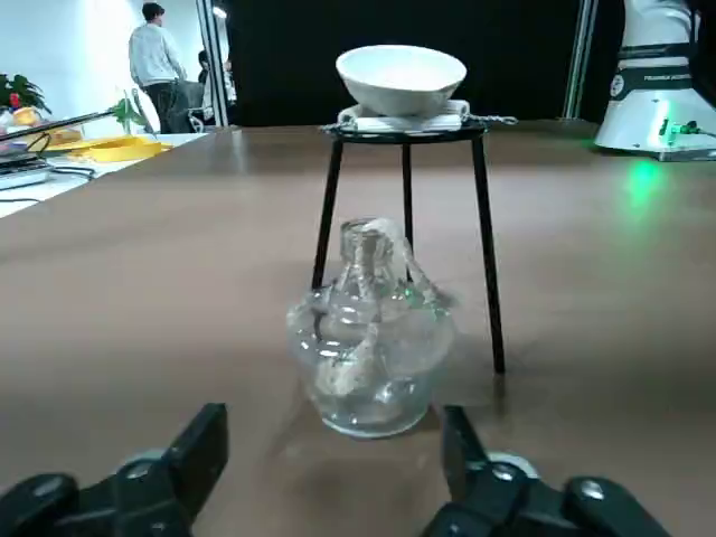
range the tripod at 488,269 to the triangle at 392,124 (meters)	0.087
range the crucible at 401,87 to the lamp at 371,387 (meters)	0.136
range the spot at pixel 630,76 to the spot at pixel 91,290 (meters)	0.890
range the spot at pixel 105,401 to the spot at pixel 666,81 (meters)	0.919
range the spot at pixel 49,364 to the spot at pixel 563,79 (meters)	1.501
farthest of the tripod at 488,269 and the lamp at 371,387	tripod
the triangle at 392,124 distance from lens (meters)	0.205
